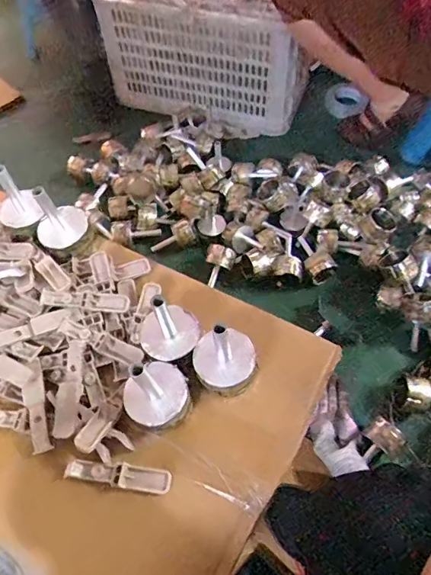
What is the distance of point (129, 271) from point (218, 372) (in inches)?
7.18

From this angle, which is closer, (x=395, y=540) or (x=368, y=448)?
(x=395, y=540)

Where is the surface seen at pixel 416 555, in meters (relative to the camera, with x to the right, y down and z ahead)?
(0.292, 0.388, 0.633)

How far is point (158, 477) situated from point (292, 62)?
3.378 ft

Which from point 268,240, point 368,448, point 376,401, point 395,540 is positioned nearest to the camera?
point 395,540

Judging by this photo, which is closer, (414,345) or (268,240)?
(414,345)

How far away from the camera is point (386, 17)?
1099 millimetres

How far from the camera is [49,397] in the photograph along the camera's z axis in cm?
44.7

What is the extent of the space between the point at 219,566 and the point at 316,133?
1.14m

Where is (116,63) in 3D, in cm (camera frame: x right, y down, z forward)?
(-28.0, -63.4, 123.8)

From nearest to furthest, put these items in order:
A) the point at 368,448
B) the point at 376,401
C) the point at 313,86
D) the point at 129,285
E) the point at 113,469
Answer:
the point at 113,469 < the point at 129,285 < the point at 368,448 < the point at 376,401 < the point at 313,86

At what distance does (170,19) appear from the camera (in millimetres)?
1087

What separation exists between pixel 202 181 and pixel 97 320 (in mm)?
637

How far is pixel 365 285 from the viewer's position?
878 mm

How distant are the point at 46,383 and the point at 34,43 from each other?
1.37 m

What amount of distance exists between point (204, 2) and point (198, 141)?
32.0 cm

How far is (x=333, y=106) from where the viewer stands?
1214 mm

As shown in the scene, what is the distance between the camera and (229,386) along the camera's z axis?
0.42 m

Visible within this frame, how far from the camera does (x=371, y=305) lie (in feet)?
2.83

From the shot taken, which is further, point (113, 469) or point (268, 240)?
point (268, 240)

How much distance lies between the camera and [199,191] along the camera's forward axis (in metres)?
1.03

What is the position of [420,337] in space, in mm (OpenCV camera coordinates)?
(382, 93, 814)

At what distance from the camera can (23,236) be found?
54.4 cm
